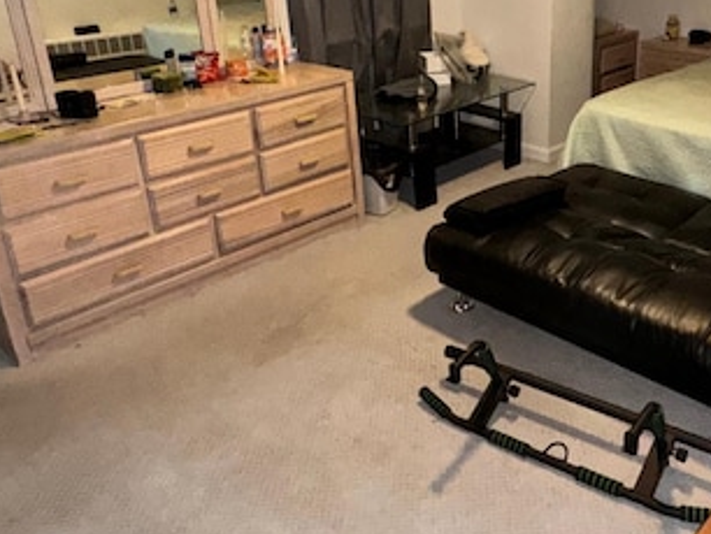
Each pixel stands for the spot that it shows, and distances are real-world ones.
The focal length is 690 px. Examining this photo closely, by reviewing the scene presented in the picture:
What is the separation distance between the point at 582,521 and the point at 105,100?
2400mm

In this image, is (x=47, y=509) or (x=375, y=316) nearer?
(x=47, y=509)

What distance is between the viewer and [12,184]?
2.57 metres

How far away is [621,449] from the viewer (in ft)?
6.56

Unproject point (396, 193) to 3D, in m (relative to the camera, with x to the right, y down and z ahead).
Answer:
(0.23, -0.40, 3.70)

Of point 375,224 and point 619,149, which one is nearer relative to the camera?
point 619,149

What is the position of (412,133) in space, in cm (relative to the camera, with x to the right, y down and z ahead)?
(30, -70, 356)

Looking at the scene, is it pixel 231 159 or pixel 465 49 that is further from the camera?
pixel 465 49

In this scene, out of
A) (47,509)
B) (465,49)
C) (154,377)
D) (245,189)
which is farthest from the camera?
(465,49)

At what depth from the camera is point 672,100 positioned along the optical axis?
2.88 m

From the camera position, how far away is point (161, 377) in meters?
2.62

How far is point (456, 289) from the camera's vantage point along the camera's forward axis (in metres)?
2.59

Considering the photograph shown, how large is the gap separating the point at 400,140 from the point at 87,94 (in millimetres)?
1541

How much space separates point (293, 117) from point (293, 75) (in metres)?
0.28

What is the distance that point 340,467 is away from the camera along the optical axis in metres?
2.11

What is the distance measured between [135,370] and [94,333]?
0.34 m

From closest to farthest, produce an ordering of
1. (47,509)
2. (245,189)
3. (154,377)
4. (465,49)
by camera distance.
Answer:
(47,509) → (154,377) → (245,189) → (465,49)

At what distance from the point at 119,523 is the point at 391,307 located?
1166mm

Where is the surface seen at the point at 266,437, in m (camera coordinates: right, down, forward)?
(-0.24, 0.50, 2.27)

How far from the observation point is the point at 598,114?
2933 millimetres

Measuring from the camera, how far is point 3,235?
2613 millimetres

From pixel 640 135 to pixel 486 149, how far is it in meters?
1.45

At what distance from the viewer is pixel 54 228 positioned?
271 cm
